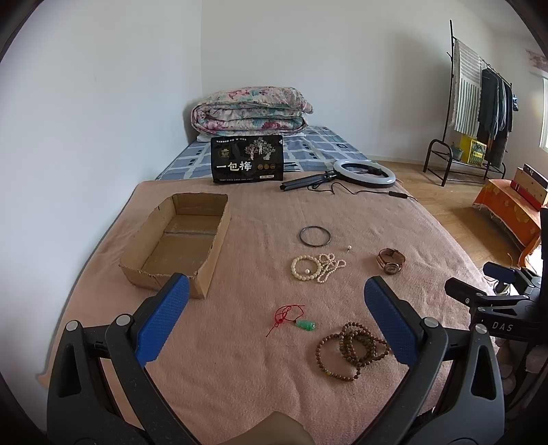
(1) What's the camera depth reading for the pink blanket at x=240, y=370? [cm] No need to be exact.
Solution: It's 23 cm away.
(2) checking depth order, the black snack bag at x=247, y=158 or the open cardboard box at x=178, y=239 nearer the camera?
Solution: Closer: the open cardboard box
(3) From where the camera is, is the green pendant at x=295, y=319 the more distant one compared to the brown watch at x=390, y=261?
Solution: No.
